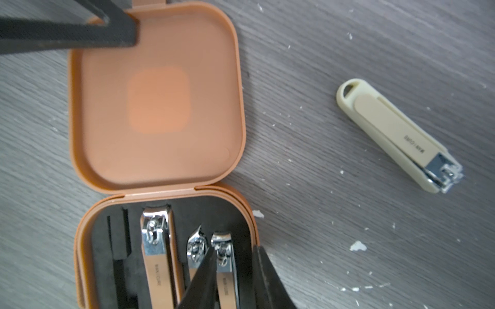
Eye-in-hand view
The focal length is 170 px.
the smaller clipper located at <165, 285> lateral side vs the fingertips ... left
the tan case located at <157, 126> offset above or below gripper aim (wrist camera) ... 0.055 m up
sideways and up-down fingertip shift to the small clipper located at <420, 155> ... 0.105 m right, then 0.042 m up
